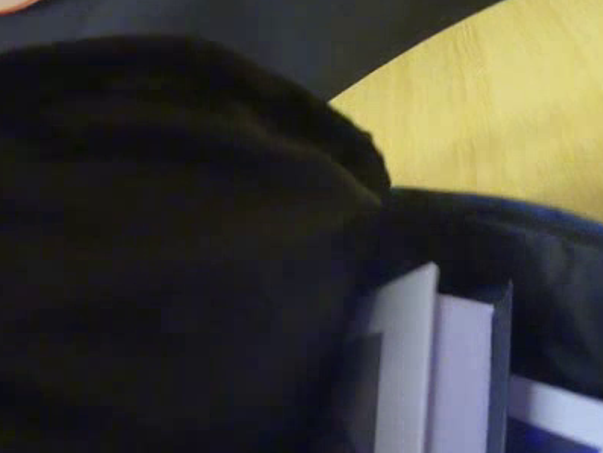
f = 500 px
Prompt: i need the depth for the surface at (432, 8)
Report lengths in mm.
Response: 461 mm

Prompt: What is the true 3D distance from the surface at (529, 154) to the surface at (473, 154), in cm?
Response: 5.4 cm

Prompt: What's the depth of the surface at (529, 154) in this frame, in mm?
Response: 325 mm

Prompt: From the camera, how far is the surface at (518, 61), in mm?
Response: 379 mm

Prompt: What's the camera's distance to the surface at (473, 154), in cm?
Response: 37.1 cm

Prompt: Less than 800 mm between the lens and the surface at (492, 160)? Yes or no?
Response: yes

